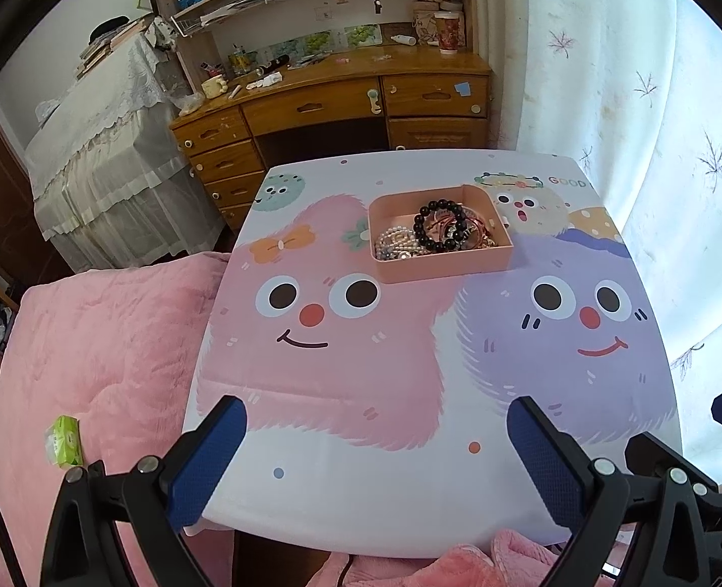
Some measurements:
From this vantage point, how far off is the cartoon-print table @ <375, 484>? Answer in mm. about 274mm
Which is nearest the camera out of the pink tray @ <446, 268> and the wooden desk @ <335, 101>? the pink tray
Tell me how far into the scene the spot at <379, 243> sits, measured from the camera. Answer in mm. about 437mm
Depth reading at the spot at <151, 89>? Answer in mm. about 861mm
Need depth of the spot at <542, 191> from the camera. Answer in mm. about 461mm
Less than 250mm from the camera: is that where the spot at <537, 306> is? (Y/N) N
